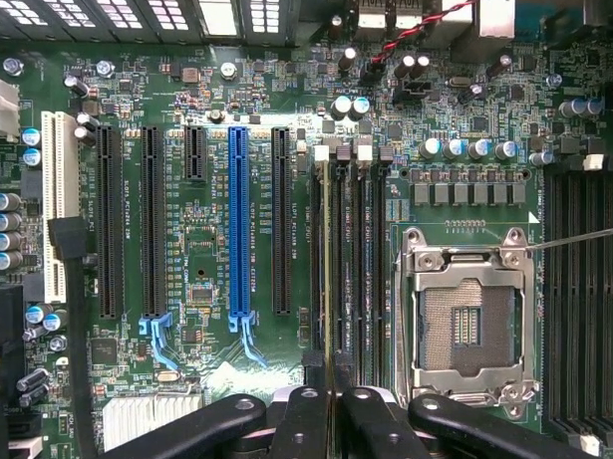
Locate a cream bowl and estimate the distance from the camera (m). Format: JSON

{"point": null, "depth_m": null}

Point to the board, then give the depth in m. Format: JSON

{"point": [469, 97], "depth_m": 0.20}

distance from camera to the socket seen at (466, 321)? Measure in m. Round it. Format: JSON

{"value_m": 0.20}

